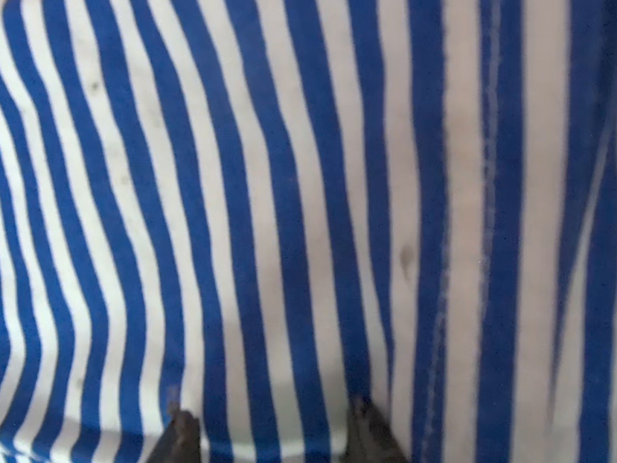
How far back from the lens is the spot at pixel (102, 430)?
Roughly 119mm.
So how far away from us is the spot at pixel (611, 129) in this picture?
Depth: 74mm.
How far away from the viewer does the spot at pixel (497, 169) sit?
Roughly 77mm.
